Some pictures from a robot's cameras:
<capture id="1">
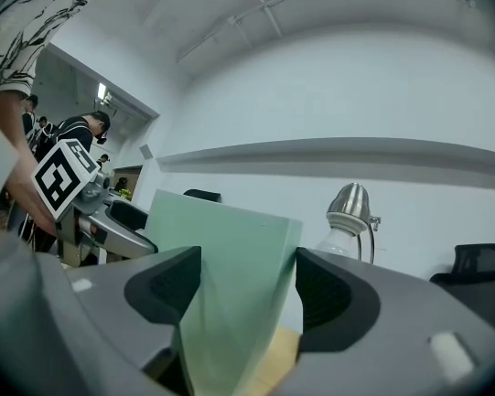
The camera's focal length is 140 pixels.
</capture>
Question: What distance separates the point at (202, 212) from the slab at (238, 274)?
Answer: around 5.5 cm

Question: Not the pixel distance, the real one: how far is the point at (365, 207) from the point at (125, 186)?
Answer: around 402.3 cm

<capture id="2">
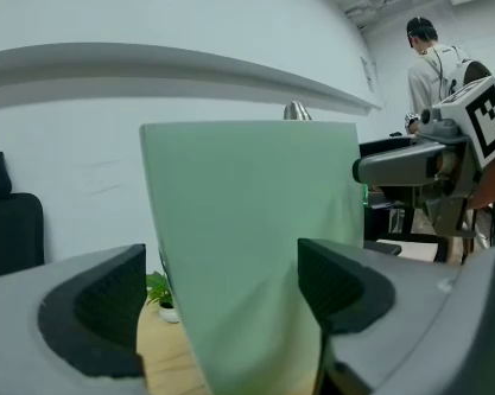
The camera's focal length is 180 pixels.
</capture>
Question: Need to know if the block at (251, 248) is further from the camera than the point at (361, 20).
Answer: no

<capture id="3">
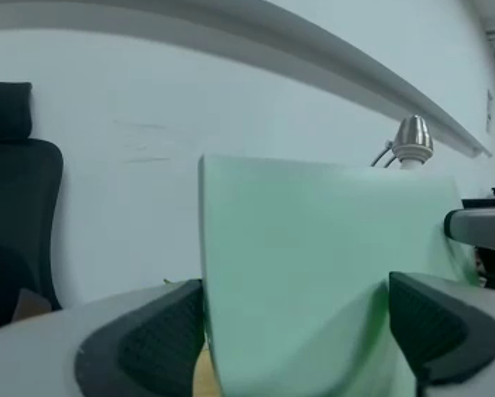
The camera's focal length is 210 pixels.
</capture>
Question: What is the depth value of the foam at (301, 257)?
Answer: around 8.0 cm

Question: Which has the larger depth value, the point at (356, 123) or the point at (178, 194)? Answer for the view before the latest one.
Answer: the point at (356, 123)

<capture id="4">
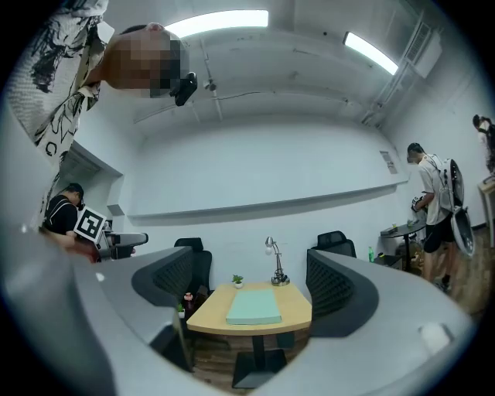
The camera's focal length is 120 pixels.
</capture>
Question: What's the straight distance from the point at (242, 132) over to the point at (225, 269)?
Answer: around 188.2 cm

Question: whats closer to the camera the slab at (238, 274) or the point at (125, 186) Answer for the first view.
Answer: the slab at (238, 274)

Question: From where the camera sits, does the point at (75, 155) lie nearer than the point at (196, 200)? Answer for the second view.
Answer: no

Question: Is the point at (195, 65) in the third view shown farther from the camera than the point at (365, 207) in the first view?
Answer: yes

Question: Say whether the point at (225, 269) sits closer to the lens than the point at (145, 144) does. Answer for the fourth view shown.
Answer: yes

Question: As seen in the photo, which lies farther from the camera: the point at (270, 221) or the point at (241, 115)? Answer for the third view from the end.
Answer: the point at (241, 115)

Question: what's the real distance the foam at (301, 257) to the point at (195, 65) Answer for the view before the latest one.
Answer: around 70.4 cm

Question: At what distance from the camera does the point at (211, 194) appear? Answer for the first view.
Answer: around 100.9 cm

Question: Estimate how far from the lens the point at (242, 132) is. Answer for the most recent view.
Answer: around 167.1 cm

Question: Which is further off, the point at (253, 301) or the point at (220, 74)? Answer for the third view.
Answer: the point at (220, 74)

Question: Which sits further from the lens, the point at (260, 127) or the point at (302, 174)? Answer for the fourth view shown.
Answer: the point at (260, 127)

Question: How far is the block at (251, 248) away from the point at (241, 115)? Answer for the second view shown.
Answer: around 92.0 cm

